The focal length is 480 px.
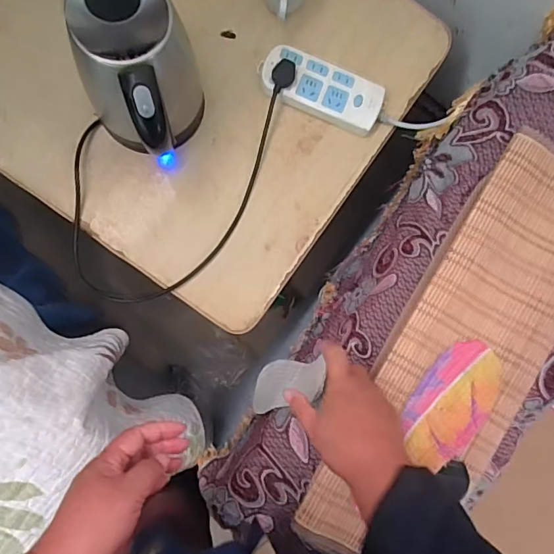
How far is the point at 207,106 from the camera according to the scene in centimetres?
73.2

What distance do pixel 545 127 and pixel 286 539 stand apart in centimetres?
61.0

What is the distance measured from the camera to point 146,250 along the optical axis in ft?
2.335

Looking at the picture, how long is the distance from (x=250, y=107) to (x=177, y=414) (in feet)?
1.584

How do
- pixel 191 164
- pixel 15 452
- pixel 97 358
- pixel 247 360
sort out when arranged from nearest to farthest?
pixel 15 452
pixel 97 358
pixel 191 164
pixel 247 360

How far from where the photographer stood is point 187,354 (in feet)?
3.823

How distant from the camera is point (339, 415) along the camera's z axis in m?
0.461

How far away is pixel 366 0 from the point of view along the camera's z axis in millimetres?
730

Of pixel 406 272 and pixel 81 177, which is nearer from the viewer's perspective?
pixel 406 272

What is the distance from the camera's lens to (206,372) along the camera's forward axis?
112.0 centimetres

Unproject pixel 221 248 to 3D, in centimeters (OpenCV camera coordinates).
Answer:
(-8.3, -4.3, 72.3)

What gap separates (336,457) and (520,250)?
332 mm

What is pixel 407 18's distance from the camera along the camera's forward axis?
0.754 meters

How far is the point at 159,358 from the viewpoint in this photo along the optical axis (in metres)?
1.158

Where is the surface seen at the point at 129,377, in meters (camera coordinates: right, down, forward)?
(-0.351, 0.239, 1.148)

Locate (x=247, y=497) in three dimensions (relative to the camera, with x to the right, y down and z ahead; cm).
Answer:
(-3.7, 27.2, 59.5)

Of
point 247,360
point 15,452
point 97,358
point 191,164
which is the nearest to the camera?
point 15,452

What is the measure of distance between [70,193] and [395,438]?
0.547m

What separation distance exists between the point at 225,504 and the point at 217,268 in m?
0.322

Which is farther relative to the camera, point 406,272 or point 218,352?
point 218,352

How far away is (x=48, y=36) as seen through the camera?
0.694m

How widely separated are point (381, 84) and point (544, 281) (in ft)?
1.283
